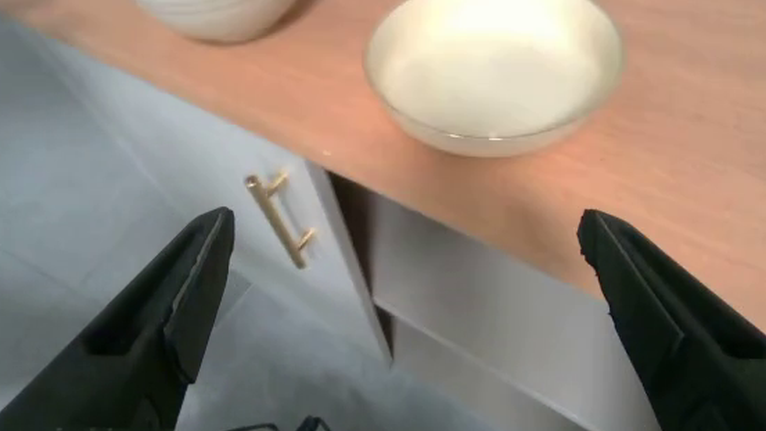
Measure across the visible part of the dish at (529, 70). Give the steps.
True size ≈ 13.4 cm
Edge pixels: (366, 70), (621, 70)
Apparent size = 621 - 366 = 255 px
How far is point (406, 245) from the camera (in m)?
0.624
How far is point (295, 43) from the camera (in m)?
0.301
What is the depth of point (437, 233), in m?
0.625
